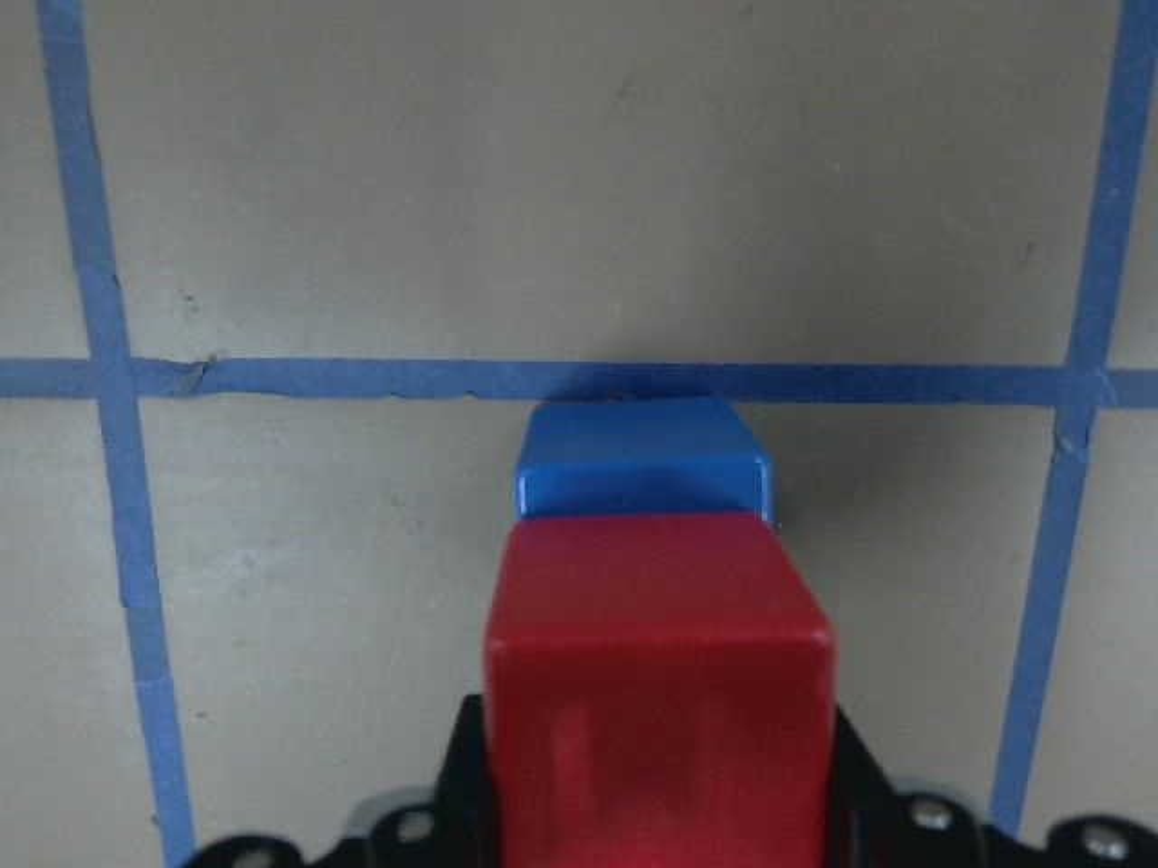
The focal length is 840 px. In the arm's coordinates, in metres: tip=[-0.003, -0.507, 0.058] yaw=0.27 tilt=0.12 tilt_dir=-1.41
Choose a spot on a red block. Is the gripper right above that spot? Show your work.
Red block: at (661, 650)
Going straight down, the gripper lands at: (646, 742)
Gap right in the image ≈ 0.000 m
Gap up in the image ≈ 0.035 m
Image right, in the arm's axes = (cos(yaw), sin(yaw)) = (cos(0.27), sin(0.27)) = (0.964, 0.267)
Image up, in the arm's axes = (-sin(yaw), cos(yaw)) = (-0.267, 0.964)
Move = gap right × image right + gap up × image up = 0.000 × (0.964, 0.267) + 0.035 × (-0.267, 0.964) = (-0.009, 0.034) m
New position = tip + move = (-0.003, -0.507) + (-0.009, 0.034) = (-0.012, -0.473) m
Length of the move = √((-0.009)² + 0.034²) = 0.035 m
Lined up (within 0.02 m)? 0.035 ≥ 0.02, so no
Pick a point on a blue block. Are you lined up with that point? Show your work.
Blue block: at (681, 452)
Going straight down, the gripper lands at: (646, 742)
Gap right in the image ≈ 0.007 m
Gap up in the image ≈ 0.053 m
Image right, in the arm's axes = (cos(yaw), sin(yaw)) = (cos(0.27), sin(0.27)) = (0.964, 0.267)
Image up, in the arm's axes = (-sin(yaw), cos(yaw)) = (-0.267, 0.964)
Move = gap right × image right + gap up × image up = 0.007 × (0.964, 0.267) + 0.053 × (-0.267, 0.964) = (-0.007, 0.053) m
New position = tip + move = (-0.003, -0.507) + (-0.007, 0.053) = (-0.010, -0.454) m
Length of the move = √((-0.007)² + 0.053²) = 0.053 m
Lined up (within 0.02 m)? 0.053 ≥ 0.02, so no
